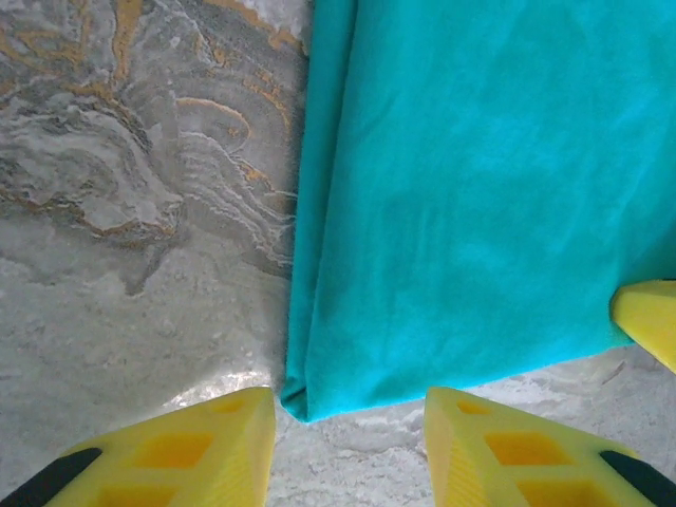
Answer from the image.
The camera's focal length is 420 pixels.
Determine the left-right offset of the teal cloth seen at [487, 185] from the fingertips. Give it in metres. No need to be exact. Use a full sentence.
Lining my fingers up with the teal cloth seen at [487, 185] takes a sideways move of 0.04 m to the right.

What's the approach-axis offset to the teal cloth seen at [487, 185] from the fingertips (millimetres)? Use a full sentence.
Projected onto the approach axis, the distance from the fingertips to the teal cloth seen at [487, 185] comes to 61 mm.

